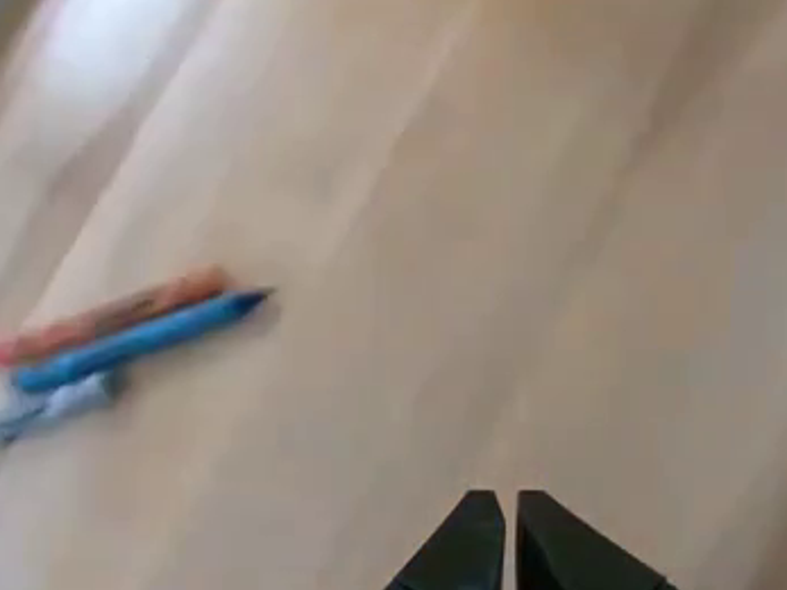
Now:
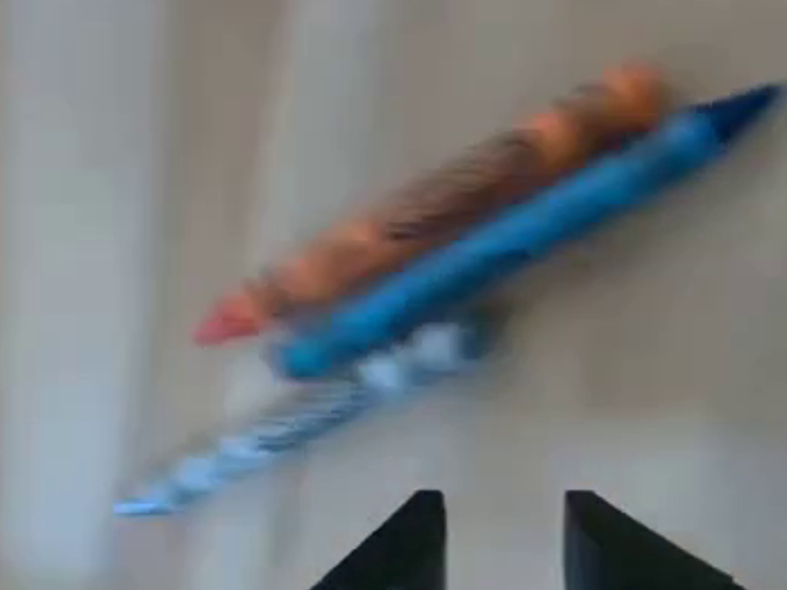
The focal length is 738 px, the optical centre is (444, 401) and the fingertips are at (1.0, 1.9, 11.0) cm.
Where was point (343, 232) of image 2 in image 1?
[70, 319]
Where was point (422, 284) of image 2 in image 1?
[98, 351]
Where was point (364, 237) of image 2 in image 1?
[78, 323]
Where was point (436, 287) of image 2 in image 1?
[104, 354]
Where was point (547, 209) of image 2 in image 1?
[161, 326]
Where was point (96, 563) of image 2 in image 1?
out of view
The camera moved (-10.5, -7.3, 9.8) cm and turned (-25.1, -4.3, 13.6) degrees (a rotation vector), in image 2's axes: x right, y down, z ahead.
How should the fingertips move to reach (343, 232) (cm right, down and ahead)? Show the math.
In image 1: (70, 319)
Lens distortion: small
With the camera's turn undone = (70, 319) rotated by (25.1, 4.3, -13.6) degrees = (45, 65)
Shift in x = 45 − 343 = -298 px
Pixels from centre = 45 − 444 = -399 px
Depth = (focal length × move right − pixels from centre × move ahead) / shift = (738 × (-10.5) − (-399) × 9.8) / (-298) = (-7749 − (-3910.2)) / (-298) = -3838.8 / (-298) = 12.9 cm
Right of the camera = (x − centre x) × depth / focal length = (343 − 444) × 12.9 / 738 = -1.8 cm
Down from the camera = (y − centre y) × depth / focal length = (232 − 401) × 12.9 / 738 = -3.0 cm
From the fingertips = (right, down, depth) − fingertips = (-1.8, -3.0, 12.9) − (1.0, 1.9, 11.0) = (-2.8, -4.9, 1.9) cm
Would the fingertips close on that exact spot? no
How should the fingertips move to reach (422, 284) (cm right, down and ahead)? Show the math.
In image 1: (98, 351)
Lens distortion: small
With the camera's turn undone = (98, 351) rotated by (25.1, 4.3, -13.6) degrees = (88, 93)
Shift in x = 88 − 422 = -334 px
Pixels from centre = 88 − 444 = -356 px
Depth = (focal length × move right − pixels from centre × move ahead) / shift = (738 × (-10.5) − (-356) × 9.8) / (-334) = (-7749 − (-3488.8)) / (-334) = -4260.2 / (-334) = 12.8 cm
Right of the camera = (x − centre x) × depth / focal length = (422 − 444) × 12.8 / 738 = -0.4 cm
Down from the camera = (y − centre y) × depth / focal length = (284 − 401) × 12.8 / 738 = -2.0 cm
From the fingertips = (right, down, depth) − fingertips = (-0.4, -2.0, 12.8) − (1.0, 1.9, 11.0) = (-1.4, -3.9, 1.8) cm
Would the fingertips close on that exact spot? no
